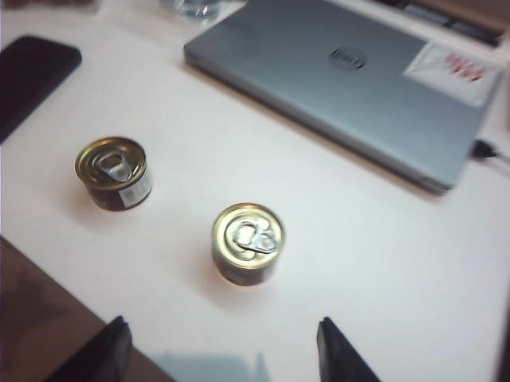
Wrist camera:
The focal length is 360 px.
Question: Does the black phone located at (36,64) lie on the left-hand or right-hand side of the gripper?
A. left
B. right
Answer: A. left

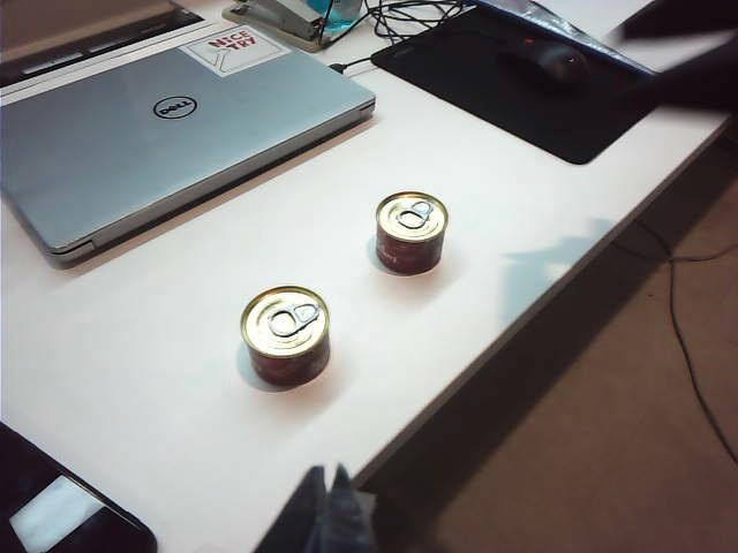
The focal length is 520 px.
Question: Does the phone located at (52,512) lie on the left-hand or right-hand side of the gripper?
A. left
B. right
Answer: A. left

